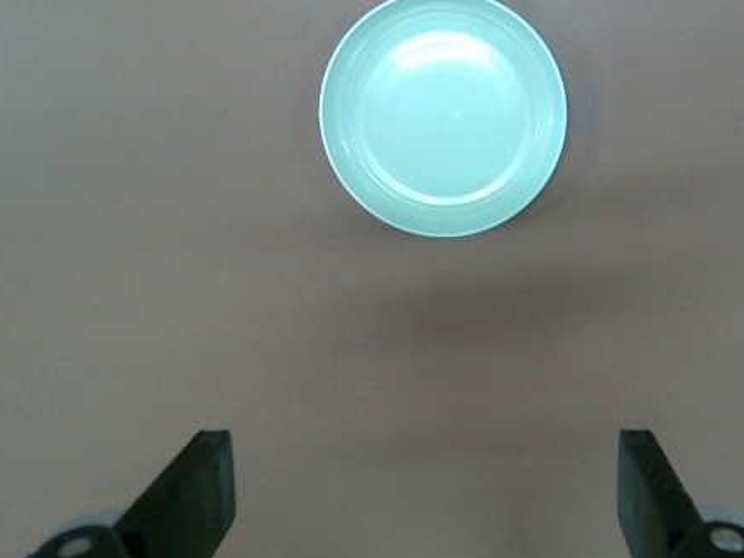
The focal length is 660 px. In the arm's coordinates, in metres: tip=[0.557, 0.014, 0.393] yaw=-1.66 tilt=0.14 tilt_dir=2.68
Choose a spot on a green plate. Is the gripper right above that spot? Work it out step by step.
Green plate: at (443, 114)
Spot straight below the gripper: (480, 168)
Offset right in the picture ≈ -0.029 m
Offset up in the picture ≈ 0.045 m
Picture right, in the arm's axes = (cos(yaw), sin(yaw)) = (cos(-1.66), sin(-1.66)) = (-0.089, -0.996)
Picture up, in the arm's axes = (-sin(yaw), cos(yaw)) = (0.996, -0.089)
Move = offset right × picture right + offset up × picture up = -0.029 × (-0.089, -0.996) + 0.045 × (0.996, -0.089) = (0.047, 0.025) m
Goal = tip + move = (0.557, 0.014) + (0.047, 0.025) = (0.604, 0.039) m
Distance to move = √(0.047² + 0.025²) = 0.053 m
Lined up (within 0.02 m)? 0.053 ≥ 0.02, so no
